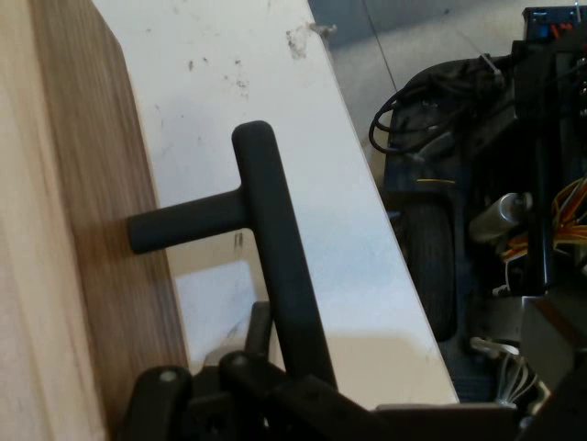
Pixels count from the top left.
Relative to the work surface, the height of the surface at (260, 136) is 3.3 in.
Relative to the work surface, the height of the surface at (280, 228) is 3.2 in.
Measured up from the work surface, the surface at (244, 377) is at 5.2 in.
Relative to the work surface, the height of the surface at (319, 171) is 0.0 in.
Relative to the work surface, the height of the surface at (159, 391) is 5.4 in.
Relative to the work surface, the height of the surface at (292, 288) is 3.2 in.
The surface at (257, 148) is 3.3 in above the work surface.
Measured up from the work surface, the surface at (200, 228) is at 3.0 in.
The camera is 10.1 in above the work surface.
